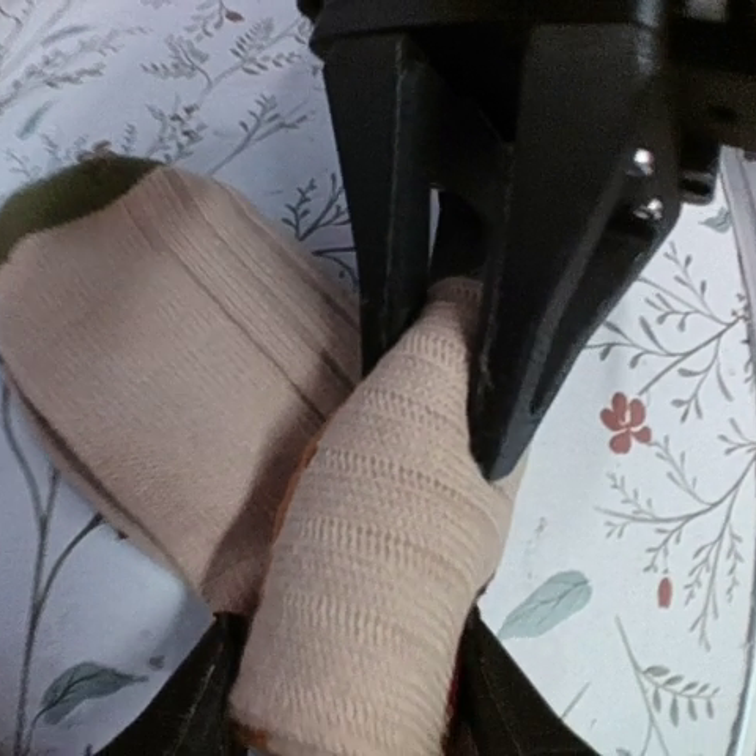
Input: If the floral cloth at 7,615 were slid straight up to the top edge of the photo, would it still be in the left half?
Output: Yes.
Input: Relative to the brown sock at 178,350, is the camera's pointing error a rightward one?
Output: Yes.
